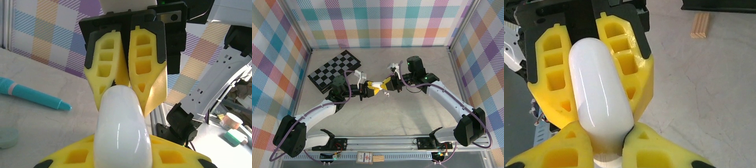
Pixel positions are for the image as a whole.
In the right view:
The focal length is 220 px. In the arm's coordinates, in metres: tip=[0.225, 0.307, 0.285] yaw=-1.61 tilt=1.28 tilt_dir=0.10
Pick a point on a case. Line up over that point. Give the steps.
Case: at (598, 88)
Spot straight below the gripper: (607, 138)
Error right in the image ~ 0.006 m (measured parallel to the ground, though from here the point appears left of the landing spot)
Error up in the image ~ 0.011 m
Image right, in the arm's axes = (cos(yaw), sin(yaw)) = (cos(-1.61), sin(-1.61)) = (-0.039, -0.999)
Image up, in the arm's axes = (-sin(yaw), cos(yaw)) = (0.999, -0.039)
Move = error right * image right + error up * image up = 0.006 * (-0.039, -0.999) + 0.011 * (0.999, -0.039) = (0.011, -0.006) m
New position = tip + move = (0.225, 0.307) + (0.011, -0.006) = (0.236, 0.301) m
Length of the move = sqrt(0.011**2 + (-0.006)**2) = 0.013 m
Lined up to begin with (within 0.02 m)? 0.013 < 0.02, so yes
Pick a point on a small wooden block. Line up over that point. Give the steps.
Small wooden block: at (700, 24)
Spot straight below the gripper: (607, 138)
Error right in the image ~ 0.094 m
Error up in the image ~ 0.325 m
Image right, in the arm's axes = (cos(yaw), sin(yaw)) = (cos(-1.61), sin(-1.61)) = (-0.039, -0.999)
Image up, in the arm's axes = (-sin(yaw), cos(yaw)) = (0.999, -0.039)
Move = error right * image right + error up * image up = 0.094 * (-0.039, -0.999) + 0.325 * (0.999, -0.039) = (0.321, -0.107) m
New position = tip + move = (0.225, 0.307) + (0.321, -0.107) = (0.546, 0.200) m
Length of the move = sqrt(0.321**2 + (-0.107)**2) = 0.338 m
Lined up to begin with (within 0.02 m)? 0.338 >= 0.02, so no
